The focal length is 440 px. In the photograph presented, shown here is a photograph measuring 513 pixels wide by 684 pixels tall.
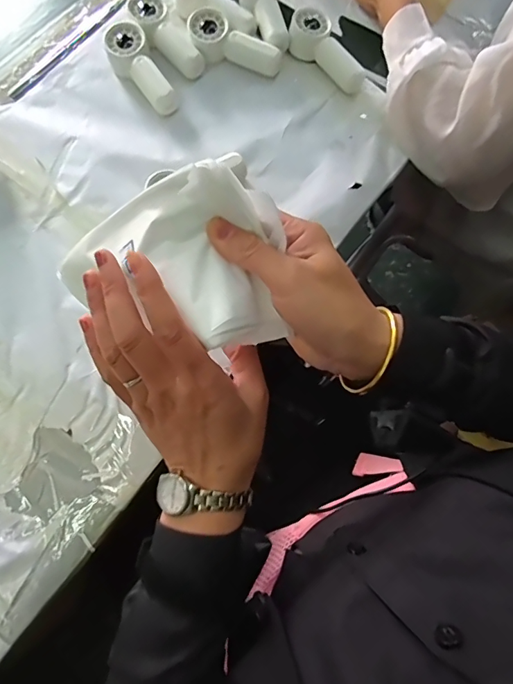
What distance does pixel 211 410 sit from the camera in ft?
0.933

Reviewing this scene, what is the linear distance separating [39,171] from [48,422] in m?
0.270

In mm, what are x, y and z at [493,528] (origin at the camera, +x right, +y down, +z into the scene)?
(122, 96, 228)

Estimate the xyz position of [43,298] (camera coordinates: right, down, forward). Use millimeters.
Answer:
(-214, -43, 440)

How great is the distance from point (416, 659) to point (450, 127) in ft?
1.457

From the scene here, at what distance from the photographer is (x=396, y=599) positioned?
0.221 meters

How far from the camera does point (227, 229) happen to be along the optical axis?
28.8 centimetres

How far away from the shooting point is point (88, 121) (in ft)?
1.612

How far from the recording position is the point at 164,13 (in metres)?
0.510

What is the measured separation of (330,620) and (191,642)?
11.0 centimetres

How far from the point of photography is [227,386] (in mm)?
291

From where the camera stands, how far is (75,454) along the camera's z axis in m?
0.394

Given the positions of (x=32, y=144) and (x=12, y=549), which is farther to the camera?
(x=32, y=144)

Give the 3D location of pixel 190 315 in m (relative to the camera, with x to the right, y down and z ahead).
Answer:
(-0.042, -0.017, 0.280)

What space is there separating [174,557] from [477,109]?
0.470m

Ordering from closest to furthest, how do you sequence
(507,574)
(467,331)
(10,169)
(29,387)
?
(507,574) < (467,331) < (29,387) < (10,169)

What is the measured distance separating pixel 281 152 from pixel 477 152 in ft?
0.661

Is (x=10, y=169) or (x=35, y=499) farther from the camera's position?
(x=10, y=169)

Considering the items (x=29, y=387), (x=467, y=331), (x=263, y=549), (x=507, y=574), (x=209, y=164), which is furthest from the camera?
(x=29, y=387)

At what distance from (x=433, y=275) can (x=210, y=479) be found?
1.078 metres

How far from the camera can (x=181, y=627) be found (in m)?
0.287

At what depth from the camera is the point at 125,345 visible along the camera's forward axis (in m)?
0.272

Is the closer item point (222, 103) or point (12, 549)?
point (12, 549)
